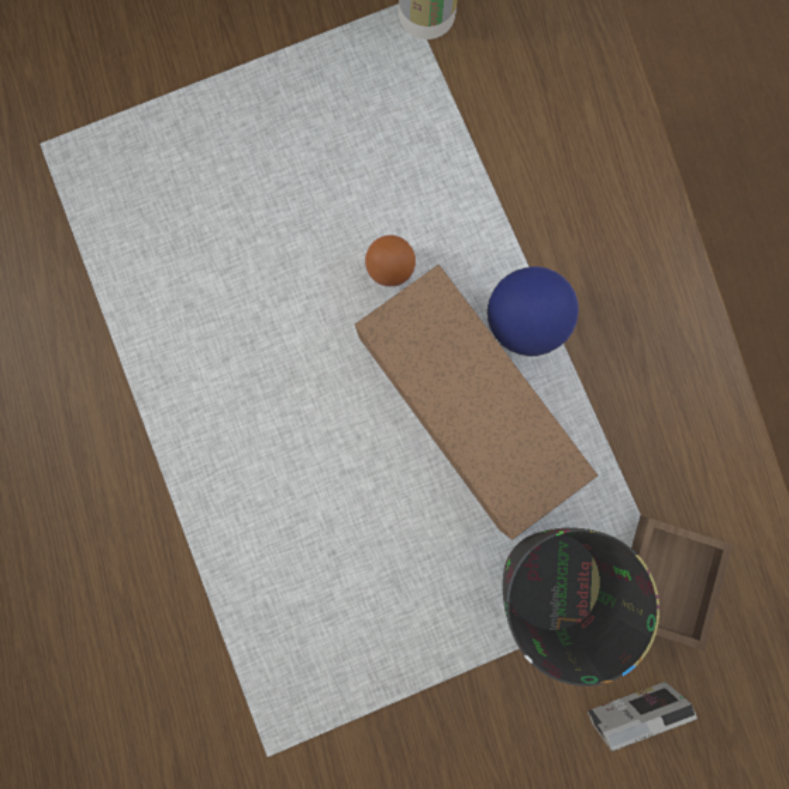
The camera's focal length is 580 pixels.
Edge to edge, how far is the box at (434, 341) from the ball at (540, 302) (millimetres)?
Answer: 6
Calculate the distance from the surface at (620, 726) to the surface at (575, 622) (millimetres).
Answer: 72
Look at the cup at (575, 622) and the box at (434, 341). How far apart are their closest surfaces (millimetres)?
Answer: 7
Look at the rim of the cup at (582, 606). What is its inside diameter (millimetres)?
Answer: 94
